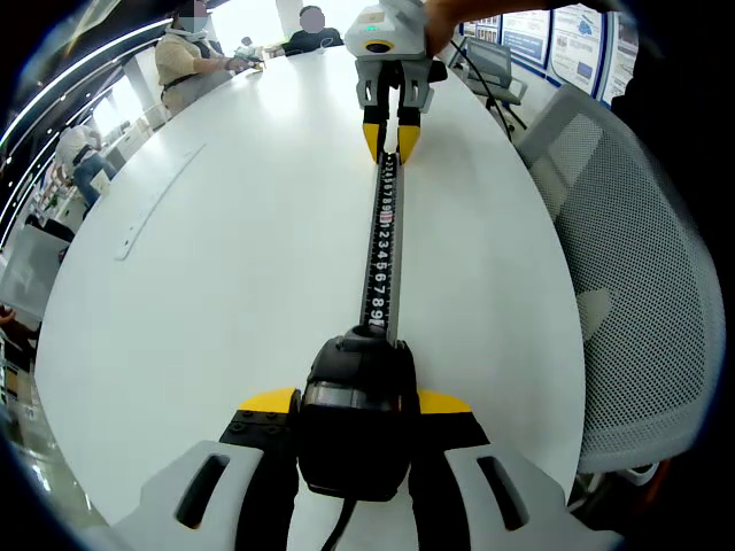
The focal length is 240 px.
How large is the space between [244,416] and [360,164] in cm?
28.2

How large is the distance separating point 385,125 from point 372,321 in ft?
0.727

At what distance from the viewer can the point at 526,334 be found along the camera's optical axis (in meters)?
0.162

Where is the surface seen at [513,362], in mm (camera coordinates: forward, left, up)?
(153, -116, -62)

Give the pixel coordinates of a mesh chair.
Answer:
(643, 264)

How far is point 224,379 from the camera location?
16.2cm

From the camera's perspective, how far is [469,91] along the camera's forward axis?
0.440 m

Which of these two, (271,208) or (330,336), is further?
(271,208)

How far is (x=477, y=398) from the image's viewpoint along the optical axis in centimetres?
14.5

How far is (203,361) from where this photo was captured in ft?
0.557

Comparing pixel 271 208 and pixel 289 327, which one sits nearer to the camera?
pixel 289 327

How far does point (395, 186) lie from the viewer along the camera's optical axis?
23.5cm

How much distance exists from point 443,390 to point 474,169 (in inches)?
10.27

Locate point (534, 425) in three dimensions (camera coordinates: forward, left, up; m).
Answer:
(0.126, -0.132, -0.110)

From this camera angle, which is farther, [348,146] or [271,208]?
[348,146]

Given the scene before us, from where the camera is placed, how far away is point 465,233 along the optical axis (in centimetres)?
21.3

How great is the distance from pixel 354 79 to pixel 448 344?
0.676 meters

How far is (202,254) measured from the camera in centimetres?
22.7
